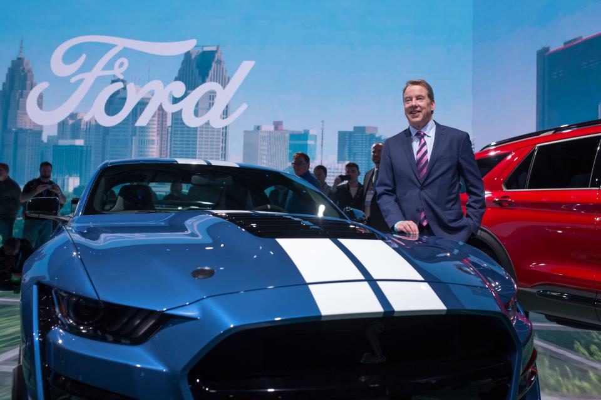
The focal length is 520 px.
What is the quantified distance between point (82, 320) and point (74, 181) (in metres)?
14.0

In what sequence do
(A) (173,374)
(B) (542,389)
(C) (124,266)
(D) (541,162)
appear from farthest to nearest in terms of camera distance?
(D) (541,162)
(B) (542,389)
(C) (124,266)
(A) (173,374)

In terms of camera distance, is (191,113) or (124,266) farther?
(191,113)

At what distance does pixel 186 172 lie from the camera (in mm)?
2748

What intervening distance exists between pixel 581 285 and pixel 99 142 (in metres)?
11.8

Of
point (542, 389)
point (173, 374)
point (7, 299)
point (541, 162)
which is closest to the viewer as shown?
point (173, 374)

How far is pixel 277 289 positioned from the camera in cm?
126

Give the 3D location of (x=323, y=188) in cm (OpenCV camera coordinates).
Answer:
(34, -17, 779)

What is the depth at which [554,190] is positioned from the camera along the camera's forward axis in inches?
131

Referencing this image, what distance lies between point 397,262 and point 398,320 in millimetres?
254

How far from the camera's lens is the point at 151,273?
1310 millimetres

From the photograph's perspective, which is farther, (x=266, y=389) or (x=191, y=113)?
(x=191, y=113)

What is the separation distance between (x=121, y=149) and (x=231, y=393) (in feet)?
36.7

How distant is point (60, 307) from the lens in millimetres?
1292

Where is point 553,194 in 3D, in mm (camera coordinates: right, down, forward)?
(1613, -38, 3328)

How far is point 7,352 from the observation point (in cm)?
319

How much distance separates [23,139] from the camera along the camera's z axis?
1307 centimetres

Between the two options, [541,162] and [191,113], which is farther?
[191,113]

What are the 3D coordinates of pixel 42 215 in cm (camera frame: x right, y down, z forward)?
(-131, 8, 264)

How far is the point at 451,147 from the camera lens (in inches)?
97.7

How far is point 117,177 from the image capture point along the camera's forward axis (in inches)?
104

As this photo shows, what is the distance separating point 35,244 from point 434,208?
6.51 meters

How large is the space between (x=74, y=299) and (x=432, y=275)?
0.95m
